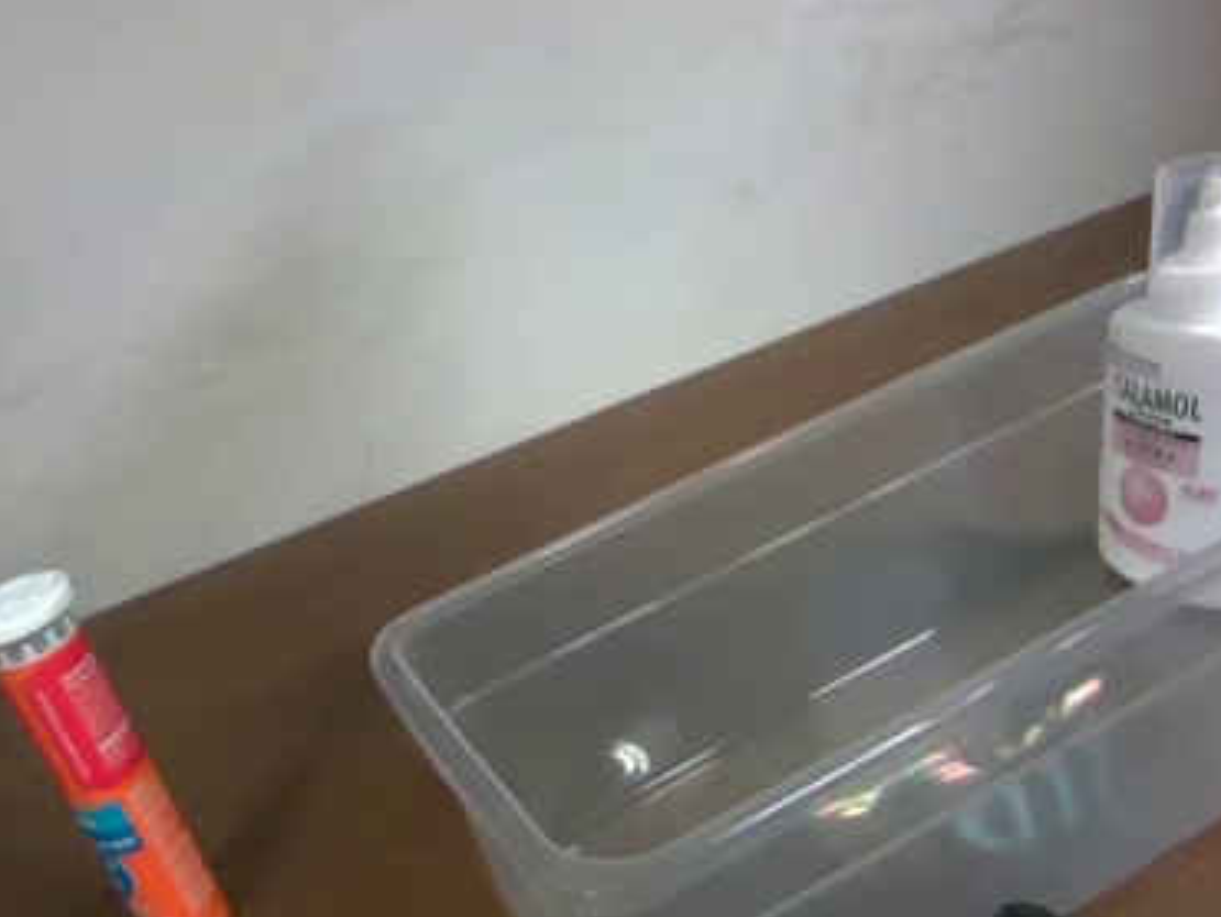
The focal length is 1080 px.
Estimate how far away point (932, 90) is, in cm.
65.3
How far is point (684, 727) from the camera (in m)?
0.354
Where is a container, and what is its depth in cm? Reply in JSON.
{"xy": [813, 717], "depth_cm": 36.9}
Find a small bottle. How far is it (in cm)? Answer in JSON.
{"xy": [1209, 351], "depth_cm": 32.4}
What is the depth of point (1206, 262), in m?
0.318
